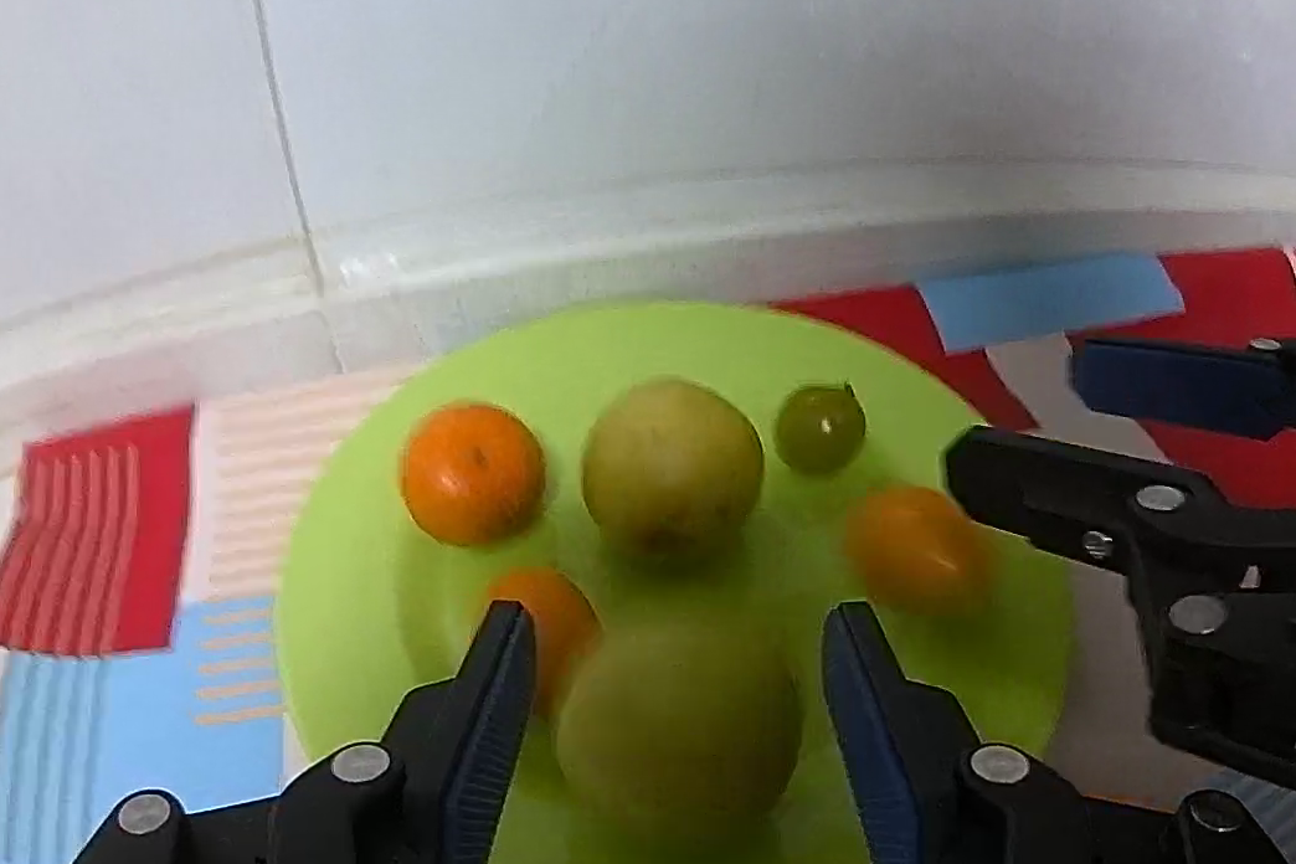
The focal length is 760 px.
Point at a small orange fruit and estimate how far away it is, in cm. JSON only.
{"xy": [471, 464], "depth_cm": 19.8}
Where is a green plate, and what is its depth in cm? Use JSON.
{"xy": [374, 616], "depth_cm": 18.6}
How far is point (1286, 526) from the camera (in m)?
0.080
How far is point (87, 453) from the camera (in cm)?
22.8
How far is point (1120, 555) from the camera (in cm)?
10.5
